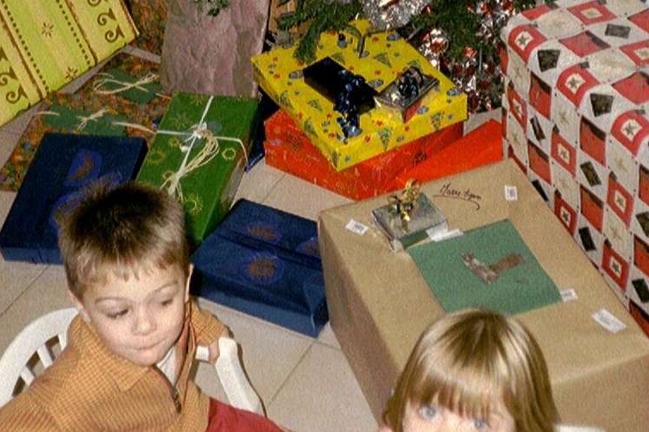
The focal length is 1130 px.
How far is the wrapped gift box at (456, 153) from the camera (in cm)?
320.7
